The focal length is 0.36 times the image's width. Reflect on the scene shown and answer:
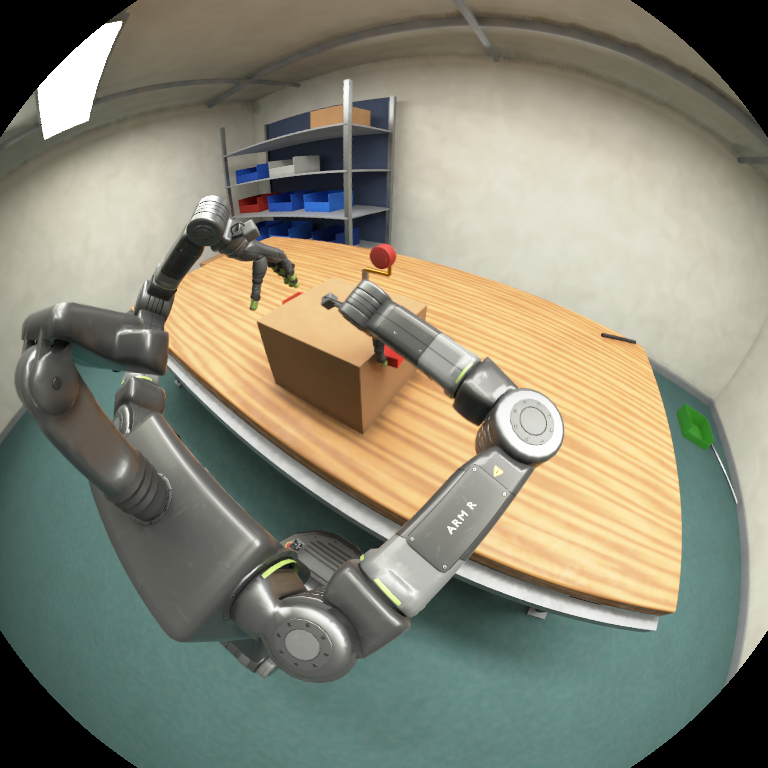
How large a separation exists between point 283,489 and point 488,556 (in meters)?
1.28

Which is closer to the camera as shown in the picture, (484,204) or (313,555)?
(313,555)

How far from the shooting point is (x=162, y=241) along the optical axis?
3.09 meters

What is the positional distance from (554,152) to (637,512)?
3.39 meters

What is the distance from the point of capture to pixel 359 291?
0.41 meters

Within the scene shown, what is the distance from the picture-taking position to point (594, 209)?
1990 millimetres

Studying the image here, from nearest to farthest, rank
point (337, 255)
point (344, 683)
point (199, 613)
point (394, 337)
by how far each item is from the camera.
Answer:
point (199, 613) < point (394, 337) < point (344, 683) < point (337, 255)

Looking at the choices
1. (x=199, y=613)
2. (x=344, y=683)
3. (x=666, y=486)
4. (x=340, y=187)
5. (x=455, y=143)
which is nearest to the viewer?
(x=199, y=613)

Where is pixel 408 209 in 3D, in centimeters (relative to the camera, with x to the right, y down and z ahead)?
(33.8, -240.8, 326.0)

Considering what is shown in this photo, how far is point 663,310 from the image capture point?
6.738ft

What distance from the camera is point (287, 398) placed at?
86.8 centimetres

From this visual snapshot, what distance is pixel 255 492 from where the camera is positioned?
1437 millimetres

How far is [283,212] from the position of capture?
3.16m

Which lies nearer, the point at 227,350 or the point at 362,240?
the point at 227,350

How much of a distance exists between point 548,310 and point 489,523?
62.15 inches

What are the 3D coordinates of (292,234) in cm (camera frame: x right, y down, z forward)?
(-136.0, -222.2, 351.7)

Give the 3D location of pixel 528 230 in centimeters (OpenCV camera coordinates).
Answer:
(173.4, -184.2, 262.6)

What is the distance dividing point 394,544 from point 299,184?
16.387 ft

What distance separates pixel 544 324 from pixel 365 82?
4042mm

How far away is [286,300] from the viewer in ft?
4.19

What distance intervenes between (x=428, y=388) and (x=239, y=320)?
0.98 meters

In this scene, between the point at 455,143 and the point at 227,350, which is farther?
the point at 455,143

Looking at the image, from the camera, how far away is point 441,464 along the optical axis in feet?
2.35
